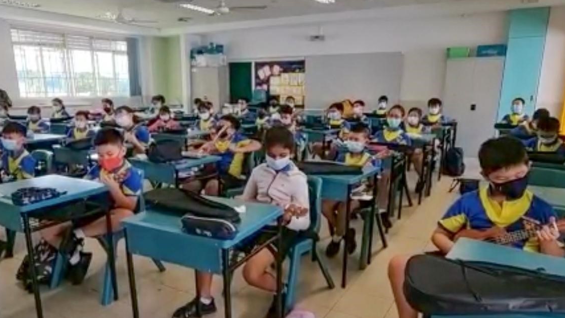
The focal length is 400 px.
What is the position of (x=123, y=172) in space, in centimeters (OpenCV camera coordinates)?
(-108, 9, 265)

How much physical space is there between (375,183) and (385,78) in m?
6.53

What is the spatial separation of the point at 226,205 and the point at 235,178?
2104 millimetres

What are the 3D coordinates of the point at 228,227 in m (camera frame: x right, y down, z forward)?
(-0.21, 0.26, 1.51)

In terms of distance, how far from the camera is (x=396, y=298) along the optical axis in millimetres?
2040

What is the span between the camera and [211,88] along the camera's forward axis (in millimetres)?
10901

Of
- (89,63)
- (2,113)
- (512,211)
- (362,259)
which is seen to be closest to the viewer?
(512,211)

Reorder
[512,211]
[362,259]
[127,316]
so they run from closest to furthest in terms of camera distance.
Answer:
[512,211] → [127,316] → [362,259]

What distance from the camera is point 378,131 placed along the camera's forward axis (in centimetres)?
574

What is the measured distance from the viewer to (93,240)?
343cm

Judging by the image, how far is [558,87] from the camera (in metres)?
7.65

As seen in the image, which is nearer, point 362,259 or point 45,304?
point 45,304

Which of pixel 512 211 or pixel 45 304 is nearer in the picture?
pixel 512 211

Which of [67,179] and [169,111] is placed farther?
[169,111]

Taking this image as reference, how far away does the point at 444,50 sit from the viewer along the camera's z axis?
838 centimetres

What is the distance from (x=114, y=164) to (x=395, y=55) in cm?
745

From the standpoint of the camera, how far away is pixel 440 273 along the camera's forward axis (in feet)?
3.86

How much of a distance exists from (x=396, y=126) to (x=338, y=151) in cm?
139

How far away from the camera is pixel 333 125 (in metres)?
6.81

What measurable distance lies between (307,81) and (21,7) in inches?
242

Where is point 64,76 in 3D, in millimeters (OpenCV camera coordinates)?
(-5284, -1997, 9479)

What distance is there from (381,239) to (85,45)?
9.26m

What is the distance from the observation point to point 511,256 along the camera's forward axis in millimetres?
1451
